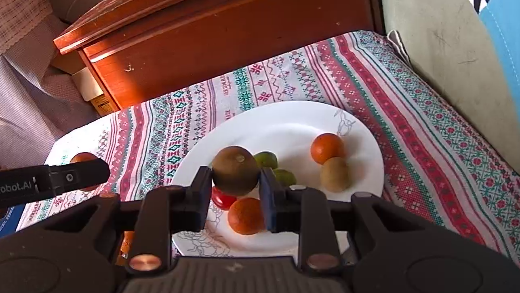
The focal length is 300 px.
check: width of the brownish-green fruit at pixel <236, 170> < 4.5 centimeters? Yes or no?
Yes.
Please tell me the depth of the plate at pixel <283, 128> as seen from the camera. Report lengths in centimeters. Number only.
31.3
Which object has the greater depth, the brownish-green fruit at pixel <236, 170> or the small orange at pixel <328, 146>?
small orange
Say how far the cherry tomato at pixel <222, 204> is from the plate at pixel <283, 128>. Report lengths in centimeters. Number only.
10.8
